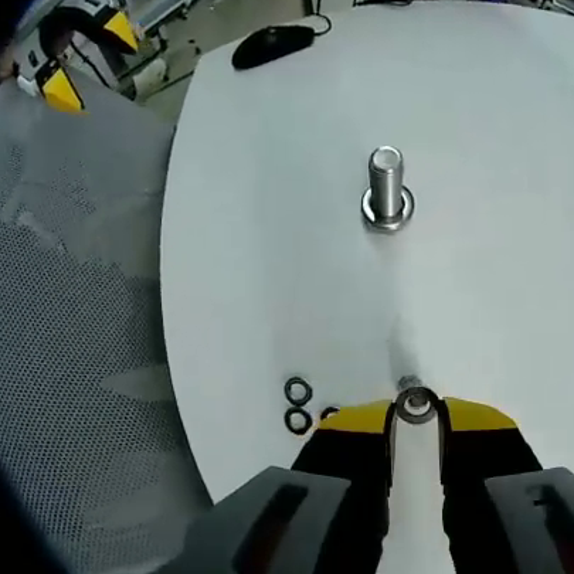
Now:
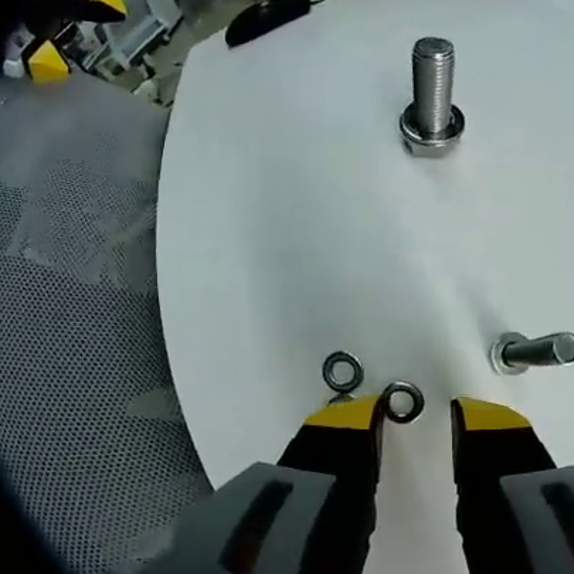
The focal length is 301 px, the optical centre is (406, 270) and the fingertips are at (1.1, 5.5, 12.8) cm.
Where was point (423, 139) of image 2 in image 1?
[377, 222]
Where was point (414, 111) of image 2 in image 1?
[373, 197]
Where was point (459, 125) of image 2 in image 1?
[410, 207]
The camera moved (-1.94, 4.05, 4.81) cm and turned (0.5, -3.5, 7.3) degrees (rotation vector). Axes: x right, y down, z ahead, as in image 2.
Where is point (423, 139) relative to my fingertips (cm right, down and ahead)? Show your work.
In image 1: (377, 222)
Lens distortion: too large to triangulate
Estimated depth ≈ 15.0 cm
Right of the camera ≈ 0.9 cm
Down from the camera ≈ -7.0 cm
From the fingertips = (right, down, depth) - fingertips = (0.9, -7.0, 15.0) - (1.1, 5.5, 12.8) = (-0.2, -12.5, 2.2) cm
Between the fingers? no
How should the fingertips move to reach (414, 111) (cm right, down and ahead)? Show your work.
In image 1: (373, 197)
Lens distortion: too large to triangulate
Estimated depth ≈ 14.3 cm
Right of the camera ≈ 0.4 cm
Down from the camera ≈ -8.4 cm
From the fingertips = (right, down, depth) - fingertips = (0.4, -8.4, 14.3) - (1.1, 5.5, 12.8) = (-0.7, -13.9, 1.5) cm
Between the fingers? no
